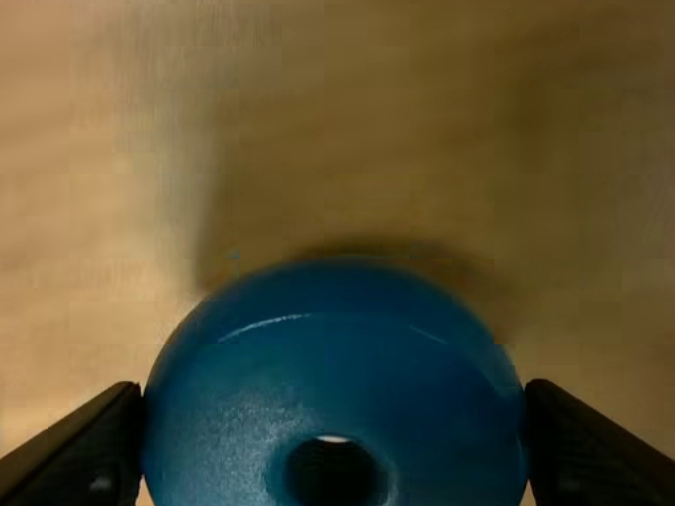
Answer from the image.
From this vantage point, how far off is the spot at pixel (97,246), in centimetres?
10.8 centimetres
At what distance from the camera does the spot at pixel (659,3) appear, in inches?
3.3 inches
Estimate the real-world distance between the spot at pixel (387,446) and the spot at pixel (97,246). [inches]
2.8 inches
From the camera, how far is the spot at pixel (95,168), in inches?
3.9 inches
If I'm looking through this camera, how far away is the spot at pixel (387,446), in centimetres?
7.8 centimetres
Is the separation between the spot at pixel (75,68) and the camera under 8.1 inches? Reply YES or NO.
YES
